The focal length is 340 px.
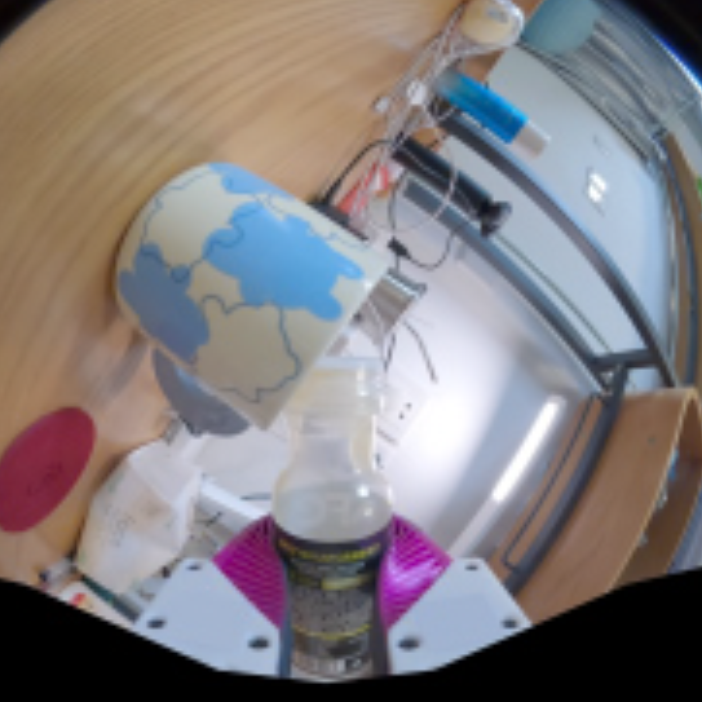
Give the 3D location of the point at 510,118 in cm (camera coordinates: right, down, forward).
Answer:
(15.5, -22.4, 23.4)

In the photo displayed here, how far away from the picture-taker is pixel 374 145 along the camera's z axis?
247 millimetres

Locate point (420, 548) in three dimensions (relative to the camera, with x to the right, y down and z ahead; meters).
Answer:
(0.025, 0.067, 0.100)

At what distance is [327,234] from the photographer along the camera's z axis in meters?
0.102

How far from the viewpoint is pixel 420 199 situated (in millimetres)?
498

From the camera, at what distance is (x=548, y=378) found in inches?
21.40

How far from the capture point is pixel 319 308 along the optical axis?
92mm

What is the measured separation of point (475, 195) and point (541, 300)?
0.278 meters

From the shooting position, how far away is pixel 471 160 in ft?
1.823

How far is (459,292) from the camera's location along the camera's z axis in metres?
0.526

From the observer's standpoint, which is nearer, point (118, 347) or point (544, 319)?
point (118, 347)

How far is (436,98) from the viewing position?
277 millimetres

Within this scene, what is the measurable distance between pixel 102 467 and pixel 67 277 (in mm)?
170

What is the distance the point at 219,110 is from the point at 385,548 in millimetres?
166

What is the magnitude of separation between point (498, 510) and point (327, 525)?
1.275 feet

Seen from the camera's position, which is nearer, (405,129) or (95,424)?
(95,424)

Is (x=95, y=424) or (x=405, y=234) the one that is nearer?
(x=95, y=424)
